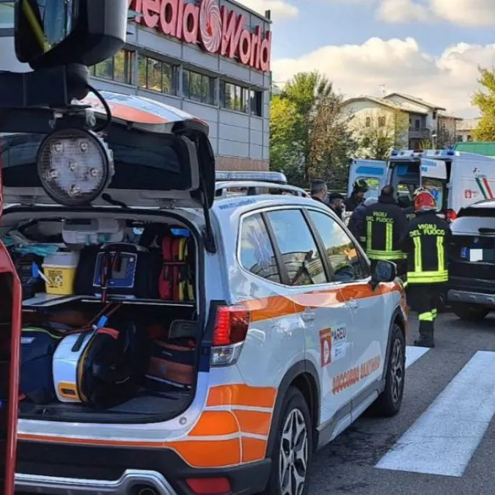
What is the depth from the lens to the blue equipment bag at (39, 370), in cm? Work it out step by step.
Opposite edges: (40, 328), (35, 403)
True size parallel to the image plane ≈ 37.7 cm
Apparent size = √((40 − 35)² + (403 − 328)²) = 75 px
Focal length ≈ 800 px
Depth = focal length × true size / apparent size = 800 × 37.7 / 75 = 402.1 cm
